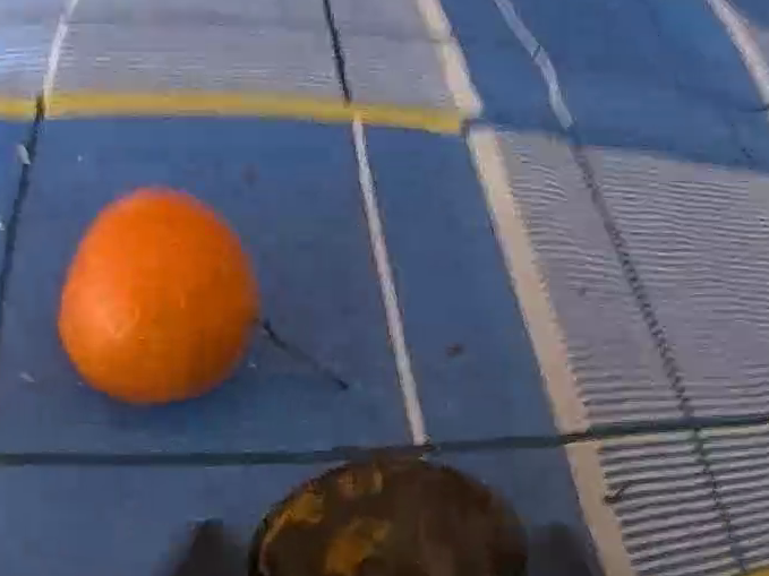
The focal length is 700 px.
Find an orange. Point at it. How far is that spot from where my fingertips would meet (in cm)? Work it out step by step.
Where the fingertips would meet: pixel (377, 534), depth ≈ 13.1 cm
Orange: pixel (156, 303), depth ≈ 12.1 cm
Ahead = object depth − fingertip depth = 12.1 − 13.1 = -1.0 cm
Right of the fingertips ≈ -4.0 cm
Down from the fingertips ≈ -4.4 cm
Straight-line distance = √(ahead² + right² + down²) = √((-1.0)² + (-4.0)² + (-4.4)²) = 6.0 cm
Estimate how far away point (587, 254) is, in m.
0.20
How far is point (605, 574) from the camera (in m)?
0.15
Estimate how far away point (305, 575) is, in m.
0.10
